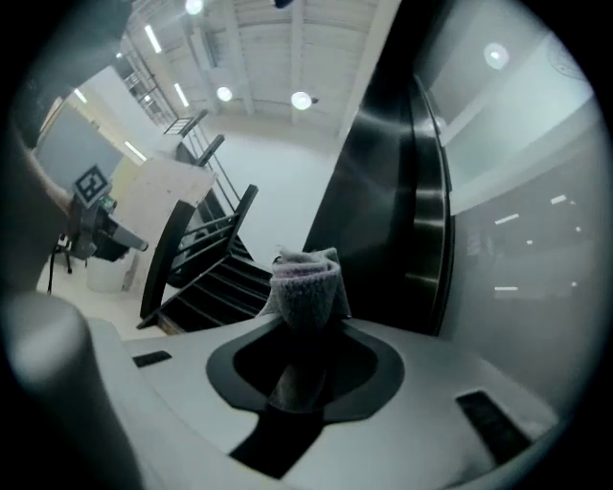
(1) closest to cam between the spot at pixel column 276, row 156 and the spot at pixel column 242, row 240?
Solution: The spot at pixel column 242, row 240 is nearer the lens.
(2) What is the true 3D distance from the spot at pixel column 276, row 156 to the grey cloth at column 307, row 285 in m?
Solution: 4.52 m or so.
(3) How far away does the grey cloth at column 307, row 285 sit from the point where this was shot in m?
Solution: Maybe 0.08 m.
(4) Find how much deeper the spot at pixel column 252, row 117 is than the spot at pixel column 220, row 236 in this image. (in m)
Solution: 1.89 m behind.
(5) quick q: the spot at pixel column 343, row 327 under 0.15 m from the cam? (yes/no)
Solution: Yes.
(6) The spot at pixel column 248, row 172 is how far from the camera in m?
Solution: Estimated at 3.59 m.
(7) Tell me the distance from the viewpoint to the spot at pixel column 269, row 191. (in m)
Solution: About 3.55 m.
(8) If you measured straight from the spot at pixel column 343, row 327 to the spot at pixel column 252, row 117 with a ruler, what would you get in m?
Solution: 6.24 m or so.
